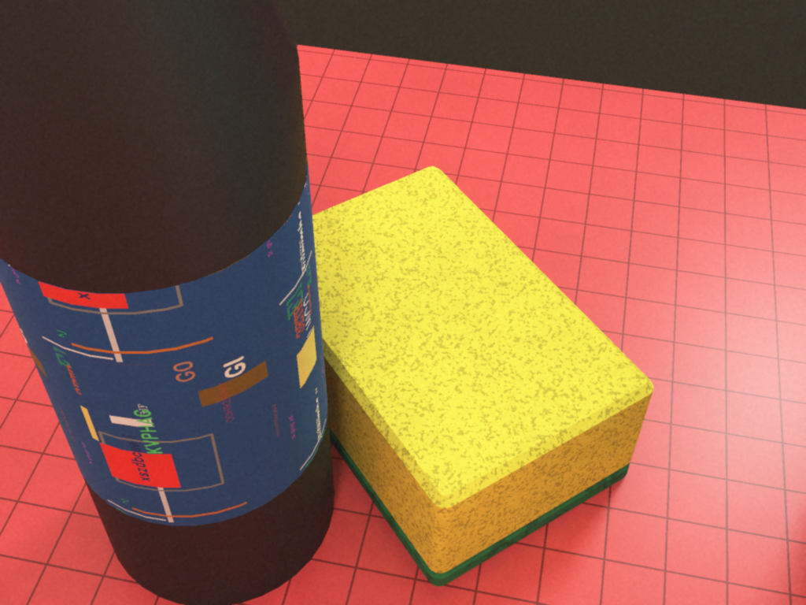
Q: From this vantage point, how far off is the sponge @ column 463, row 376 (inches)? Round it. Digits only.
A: 10
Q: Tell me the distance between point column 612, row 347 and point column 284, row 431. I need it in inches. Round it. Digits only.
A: 4
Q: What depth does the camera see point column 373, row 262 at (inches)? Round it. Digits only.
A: 11
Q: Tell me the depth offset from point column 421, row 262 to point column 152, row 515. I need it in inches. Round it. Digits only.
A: -2
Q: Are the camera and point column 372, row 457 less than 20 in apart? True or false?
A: true
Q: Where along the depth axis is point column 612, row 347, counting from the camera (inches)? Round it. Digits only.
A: 10
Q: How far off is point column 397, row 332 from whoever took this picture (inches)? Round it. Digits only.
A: 10
